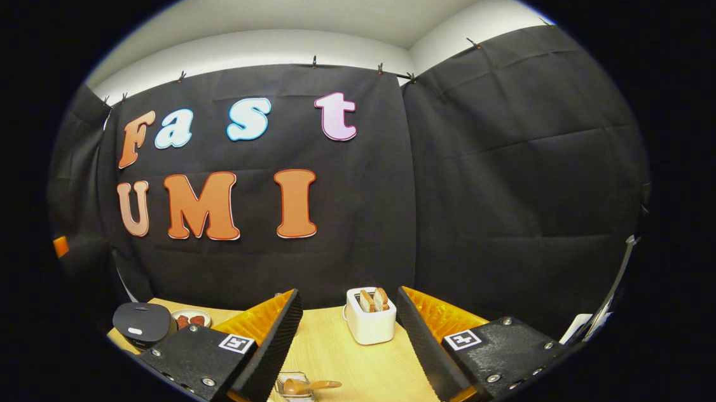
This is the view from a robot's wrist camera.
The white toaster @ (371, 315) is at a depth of 462mm.
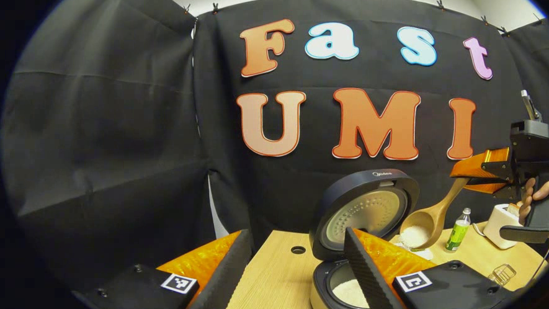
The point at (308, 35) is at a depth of 705mm.
